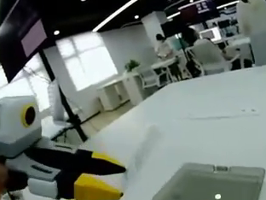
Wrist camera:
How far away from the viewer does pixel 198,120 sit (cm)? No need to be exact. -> The distance between the lens and pixel 198,120 is 57 centimeters.
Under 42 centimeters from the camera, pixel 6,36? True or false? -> False
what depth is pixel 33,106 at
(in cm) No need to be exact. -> Pixel 33,106 has a depth from the camera of 20 centimeters.
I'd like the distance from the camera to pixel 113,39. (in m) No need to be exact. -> In camera coordinates, pixel 113,39 has a depth of 5.88 meters.
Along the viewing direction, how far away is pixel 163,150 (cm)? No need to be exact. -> The z-distance from the camera to pixel 163,150 is 48 centimeters.
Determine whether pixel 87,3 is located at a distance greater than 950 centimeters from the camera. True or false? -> False
